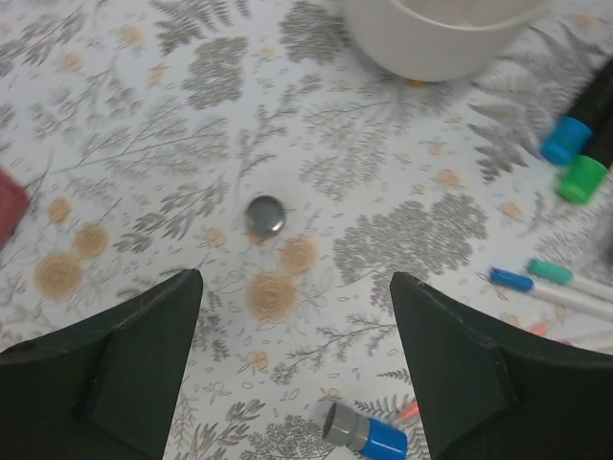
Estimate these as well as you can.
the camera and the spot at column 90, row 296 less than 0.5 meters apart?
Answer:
Yes.
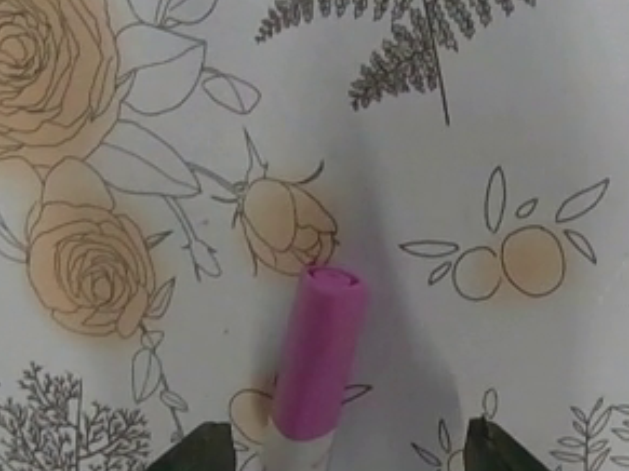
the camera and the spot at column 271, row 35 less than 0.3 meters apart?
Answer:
Yes.
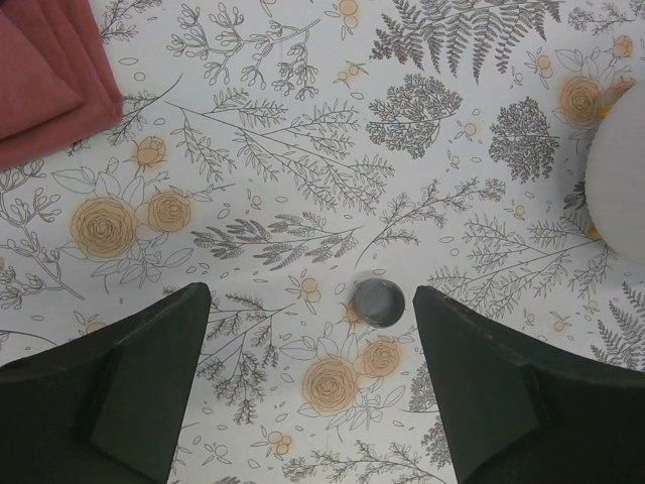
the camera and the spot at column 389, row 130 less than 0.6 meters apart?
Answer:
Yes.
